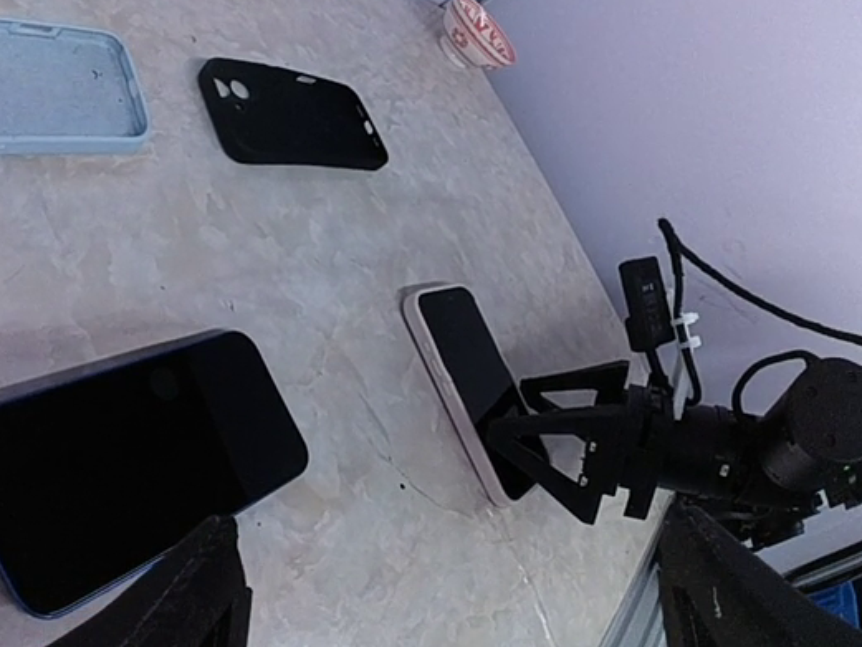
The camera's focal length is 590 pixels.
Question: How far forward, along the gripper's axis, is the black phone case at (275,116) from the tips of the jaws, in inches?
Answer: 11.7 in.

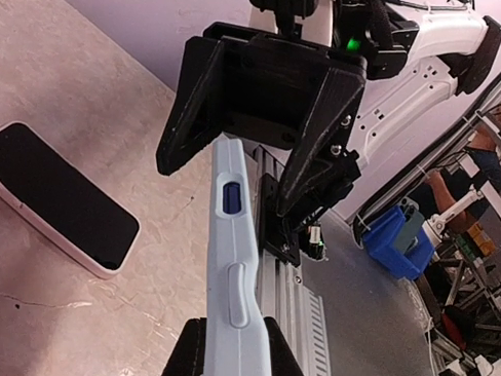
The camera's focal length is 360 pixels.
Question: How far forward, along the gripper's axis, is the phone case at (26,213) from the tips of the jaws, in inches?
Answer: 5.2 in.

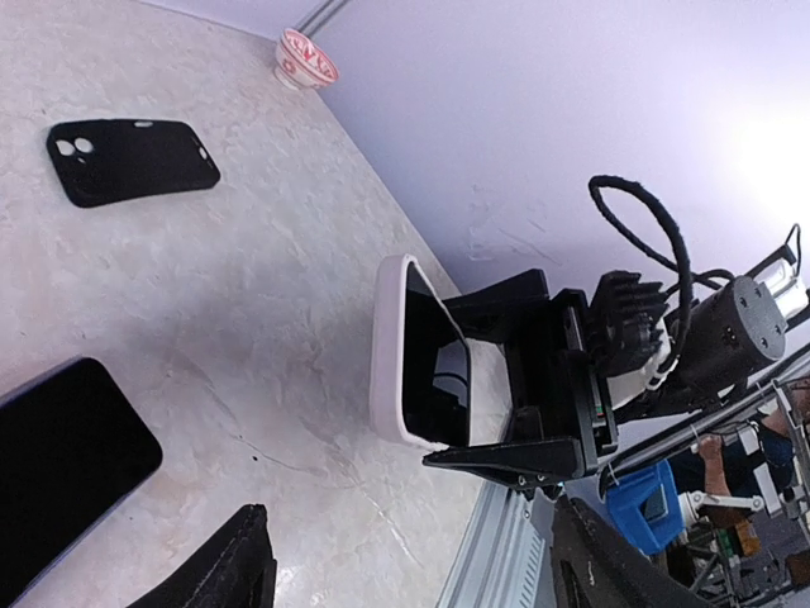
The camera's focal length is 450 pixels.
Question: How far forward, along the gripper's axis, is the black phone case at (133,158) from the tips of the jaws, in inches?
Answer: 9.6 in.

